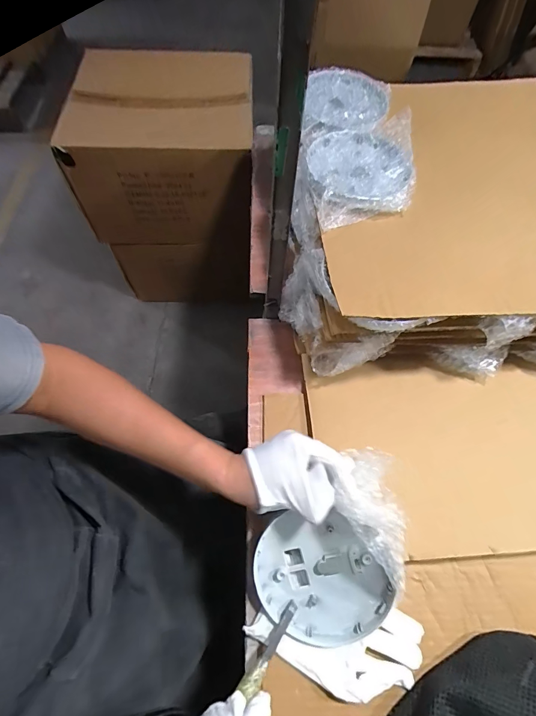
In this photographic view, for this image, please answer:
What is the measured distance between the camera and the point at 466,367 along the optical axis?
46.2 cm

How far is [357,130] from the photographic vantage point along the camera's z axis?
0.477m

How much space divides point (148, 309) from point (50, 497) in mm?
935

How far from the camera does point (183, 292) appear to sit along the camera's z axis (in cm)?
121.8

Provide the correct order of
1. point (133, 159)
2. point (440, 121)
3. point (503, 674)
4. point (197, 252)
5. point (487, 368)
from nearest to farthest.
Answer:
point (503, 674), point (487, 368), point (440, 121), point (133, 159), point (197, 252)

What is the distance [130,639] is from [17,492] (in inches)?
8.11

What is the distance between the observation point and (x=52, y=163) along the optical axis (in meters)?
1.421

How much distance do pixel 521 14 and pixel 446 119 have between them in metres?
1.774

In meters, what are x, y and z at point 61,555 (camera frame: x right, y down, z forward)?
(-0.216, 0.206, 0.368)

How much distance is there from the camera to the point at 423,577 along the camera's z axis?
379mm

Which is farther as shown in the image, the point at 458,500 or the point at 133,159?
the point at 133,159

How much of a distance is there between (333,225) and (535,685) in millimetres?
481

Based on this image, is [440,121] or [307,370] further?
[440,121]

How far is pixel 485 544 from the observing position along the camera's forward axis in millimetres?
373

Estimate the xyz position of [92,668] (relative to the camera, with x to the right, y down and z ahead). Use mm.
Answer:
(-185, 327, 371)

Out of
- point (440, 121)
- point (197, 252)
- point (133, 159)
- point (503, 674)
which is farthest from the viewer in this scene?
point (197, 252)

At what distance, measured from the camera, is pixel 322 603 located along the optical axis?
359 mm

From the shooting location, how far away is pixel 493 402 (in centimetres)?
45.3

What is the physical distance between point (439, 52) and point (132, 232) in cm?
177.6

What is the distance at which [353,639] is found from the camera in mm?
340

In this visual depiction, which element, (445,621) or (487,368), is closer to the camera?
(445,621)

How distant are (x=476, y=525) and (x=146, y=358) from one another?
1156 mm

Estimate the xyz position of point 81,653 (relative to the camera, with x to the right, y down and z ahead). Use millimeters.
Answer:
(-196, 310, 369)
